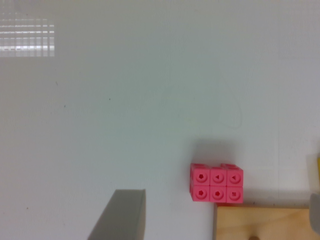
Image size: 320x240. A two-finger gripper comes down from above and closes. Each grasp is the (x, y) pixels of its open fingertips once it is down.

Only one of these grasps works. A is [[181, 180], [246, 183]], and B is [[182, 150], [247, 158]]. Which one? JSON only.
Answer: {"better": "A", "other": "slips"}

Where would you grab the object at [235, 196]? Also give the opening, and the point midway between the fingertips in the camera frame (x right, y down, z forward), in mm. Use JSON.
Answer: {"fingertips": [[213, 205], [214, 156]], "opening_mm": 61, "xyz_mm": [67, 78, 388]}

